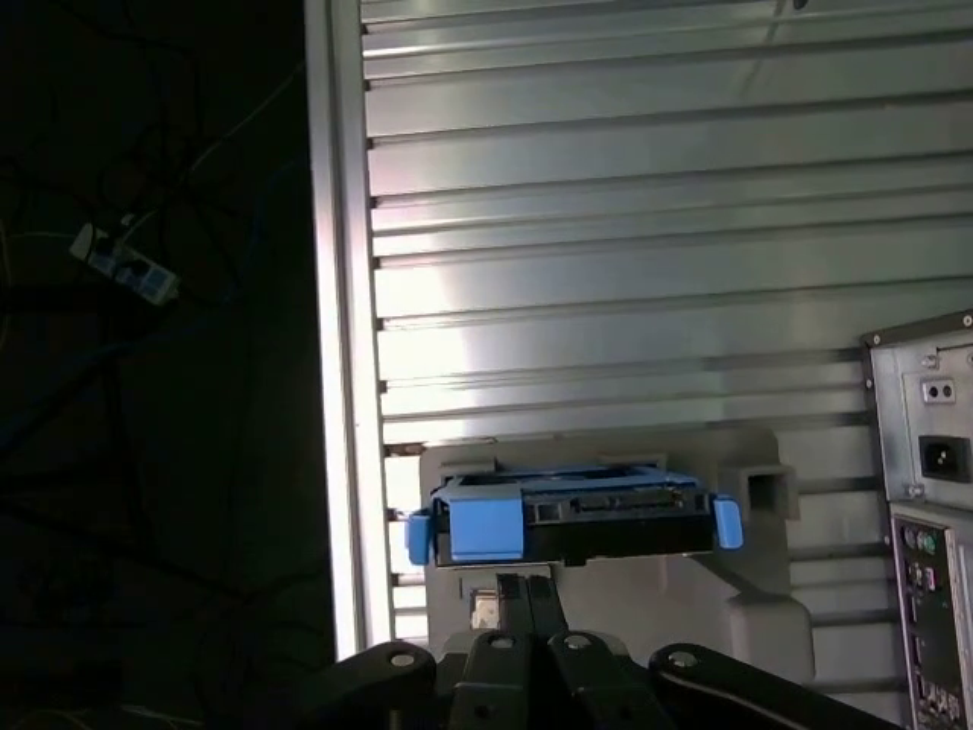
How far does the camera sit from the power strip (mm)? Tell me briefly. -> Roughly 1230 mm.
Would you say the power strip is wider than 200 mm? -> No
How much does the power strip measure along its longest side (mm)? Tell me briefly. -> I'd say 250 mm.
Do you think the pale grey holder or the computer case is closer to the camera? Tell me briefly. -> the pale grey holder
